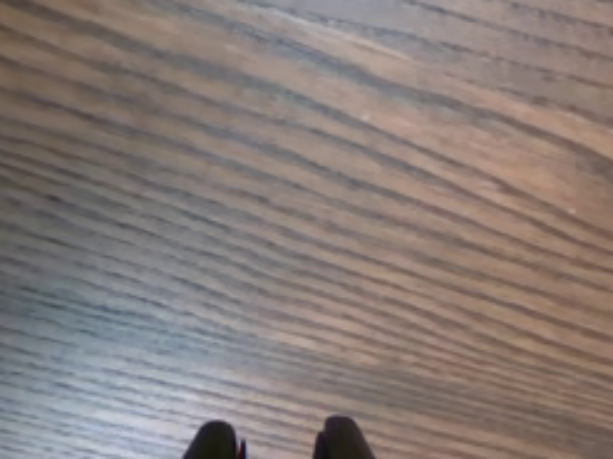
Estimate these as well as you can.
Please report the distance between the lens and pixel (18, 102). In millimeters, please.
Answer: 158
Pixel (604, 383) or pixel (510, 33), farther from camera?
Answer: pixel (604, 383)
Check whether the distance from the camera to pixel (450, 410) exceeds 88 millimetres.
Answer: Yes
